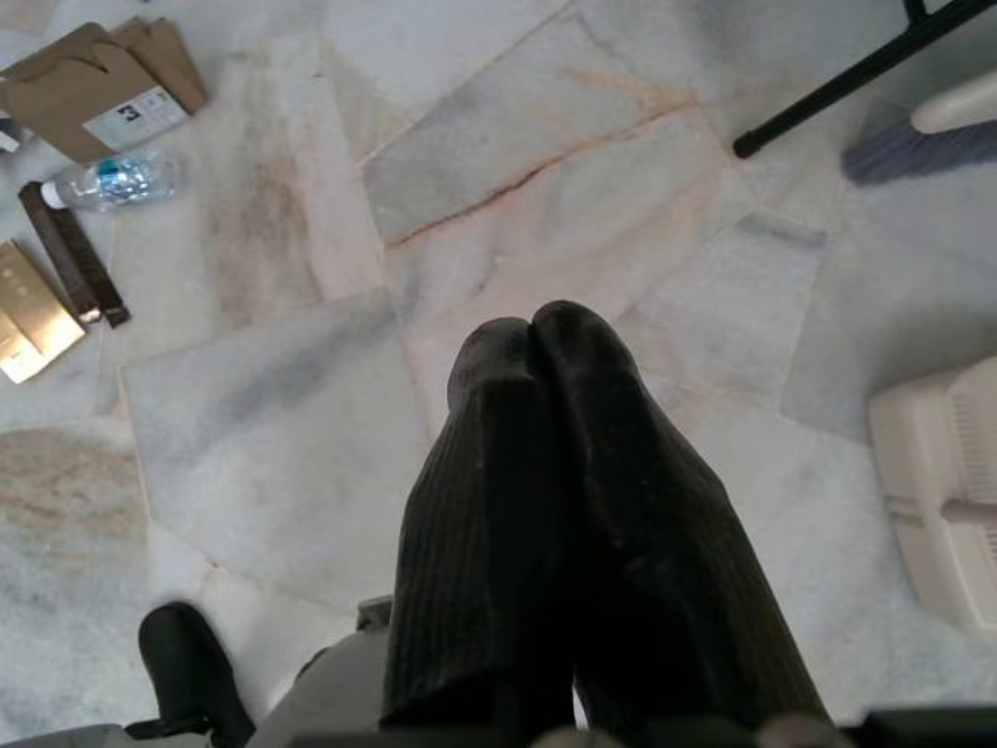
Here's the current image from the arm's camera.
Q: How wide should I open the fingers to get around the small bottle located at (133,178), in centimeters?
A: Looks like 5.0 centimeters.
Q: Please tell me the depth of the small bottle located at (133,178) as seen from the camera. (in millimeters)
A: 693 millimeters.
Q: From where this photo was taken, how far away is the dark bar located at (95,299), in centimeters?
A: About 67.6 centimeters from the camera.
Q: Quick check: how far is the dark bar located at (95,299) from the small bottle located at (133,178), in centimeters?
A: roughly 14.0 centimeters
